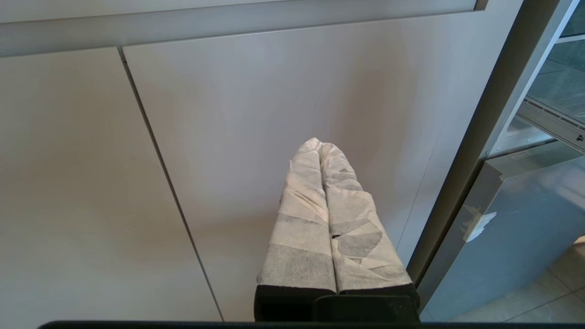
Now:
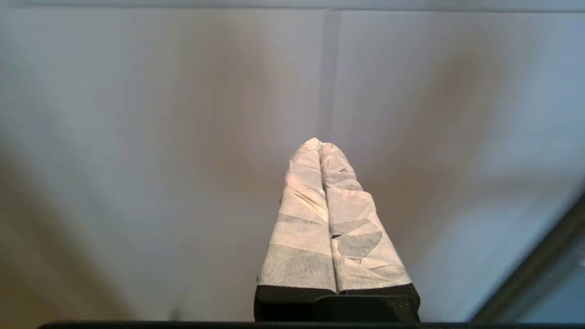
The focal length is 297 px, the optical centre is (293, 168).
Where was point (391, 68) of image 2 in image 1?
[206, 102]
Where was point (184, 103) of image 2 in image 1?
out of view
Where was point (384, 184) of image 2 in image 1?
[251, 226]
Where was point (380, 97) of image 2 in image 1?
[206, 137]
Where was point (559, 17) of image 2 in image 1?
[378, 25]
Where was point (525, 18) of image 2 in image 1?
[344, 28]
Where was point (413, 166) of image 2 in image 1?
[277, 201]
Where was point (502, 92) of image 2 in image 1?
[347, 109]
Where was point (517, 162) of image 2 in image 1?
[384, 172]
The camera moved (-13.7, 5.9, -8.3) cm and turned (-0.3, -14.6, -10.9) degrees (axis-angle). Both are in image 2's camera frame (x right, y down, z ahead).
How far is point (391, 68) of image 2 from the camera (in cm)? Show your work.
Same point in image 1: (206, 102)
Lens distortion: small
Corrected for the turn = (206, 102) rotated by (0.3, 14.6, 10.9) degrees = (297, 95)
Disparity in x = 297 - 391 = -94 px
Pixels from centre = 297 - 293 = 4 px
Depth = (focal length * move right - pixels from centre * move ahead) / disparity = (297 * (-13.7) - 4 * (-8.3)) / (-94) = (-4068.9 - (-33.2)) / (-94) = -4035.7 / (-94) = 42.9 cm
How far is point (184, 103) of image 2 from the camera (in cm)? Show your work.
Same point in image 1: out of view, so can't triangulate
Depth by eye ~ 46.5 cm
